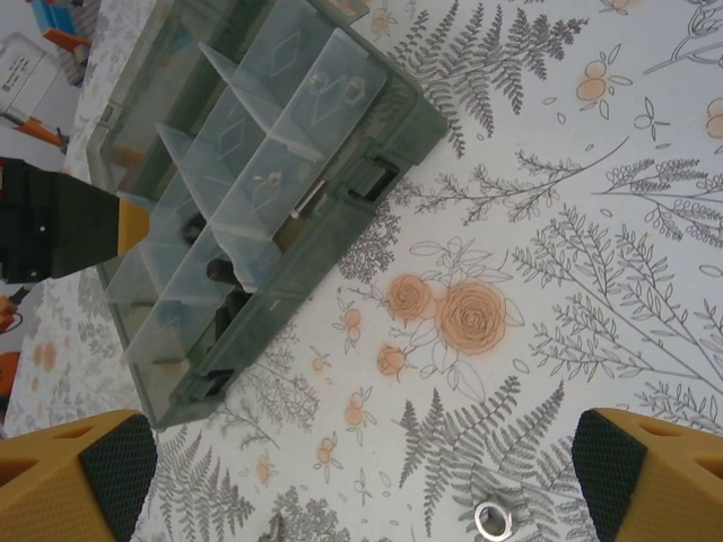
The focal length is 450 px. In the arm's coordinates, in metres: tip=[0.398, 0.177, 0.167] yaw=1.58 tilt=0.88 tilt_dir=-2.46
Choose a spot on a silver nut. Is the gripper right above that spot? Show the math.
Silver nut: pixel (493, 518)
Where the gripper would land: (553, 388)
Gap right in the picture: about -0.034 m
Gap up in the picture: about -0.065 m
Picture right, in the arm's axes = (cos(yaw), sin(yaw)) = (cos(1.58), sin(1.58)) = (-0.009, 1.000)
Picture up, in the arm's axes = (-sin(yaw), cos(yaw)) = (-1.000, -0.009)
Move = gap right * picture right + gap up * picture up = -0.034 * (-0.009, 1.000) + (-0.065) * (-1.000, -0.009) = (0.065, -0.033) m
New position = tip + move = (0.398, 0.177) + (0.065, -0.033) = (0.463, 0.144) m
Length of the move = sqrt(0.065^2 + (-0.033)^2) = 0.073 m
Lined up (within 0.02 m)? 0.073 >= 0.02, so no
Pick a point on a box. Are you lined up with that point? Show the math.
Box: pixel (260, 192)
Where the gripper would land: (553, 388)
Gap right in the picture: about -0.167 m
Gap up in the picture: about 0.124 m
Picture right, in the arm's axes = (cos(yaw), sin(yaw)) = (cos(1.58), sin(1.58)) = (-0.009, 1.000)
Picture up, in the arm's axes = (-sin(yaw), cos(yaw)) = (-1.000, -0.009)
Move = gap right * picture right + gap up * picture up = -0.167 * (-0.009, 1.000) + 0.124 * (-1.000, -0.009) = (-0.122, -0.168) m
New position = tip + move = (0.398, 0.177) + (-0.122, -0.168) = (0.276, 0.009) m
Length of the move = sqrt((-0.122)^2 + (-0.168)^2) = 0.208 m
Lined up (within 0.02 m)? 0.208 >= 0.02, so no
